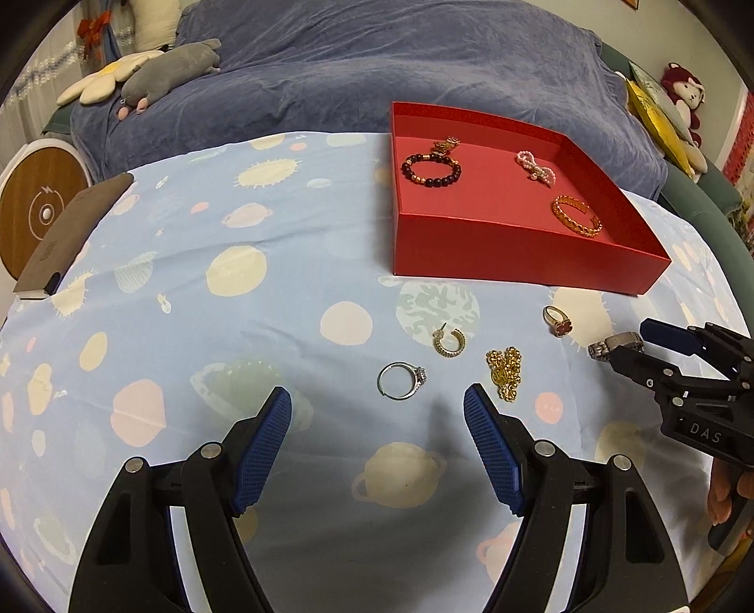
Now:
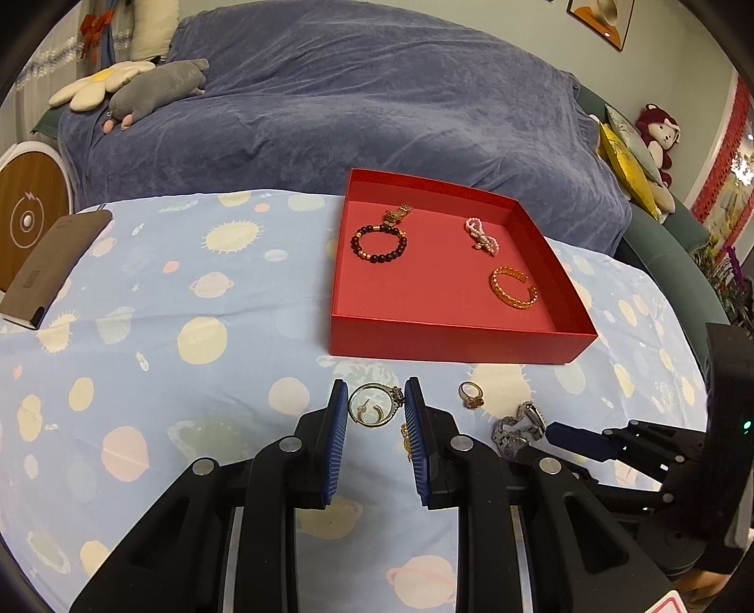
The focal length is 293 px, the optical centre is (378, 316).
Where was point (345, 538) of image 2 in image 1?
[425, 504]
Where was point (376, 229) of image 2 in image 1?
[426, 158]
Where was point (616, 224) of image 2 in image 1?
[653, 180]
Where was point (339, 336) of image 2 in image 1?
[407, 249]
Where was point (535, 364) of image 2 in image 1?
[612, 293]
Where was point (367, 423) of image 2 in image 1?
[446, 351]
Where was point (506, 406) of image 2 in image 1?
[592, 334]
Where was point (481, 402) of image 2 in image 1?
[569, 327]
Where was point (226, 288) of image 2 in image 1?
[264, 216]
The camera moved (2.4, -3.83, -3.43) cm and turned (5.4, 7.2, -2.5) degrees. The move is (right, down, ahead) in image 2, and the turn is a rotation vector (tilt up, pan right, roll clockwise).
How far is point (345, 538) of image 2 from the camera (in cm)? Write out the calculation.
Match in image 1: (425, 504)
Lens distortion: too large to triangulate
Estimated depth ≈ 14.1 cm
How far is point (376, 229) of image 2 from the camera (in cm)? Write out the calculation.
Match in image 1: (426, 158)
Lens distortion: too large to triangulate
Estimated depth ≈ 32.9 cm
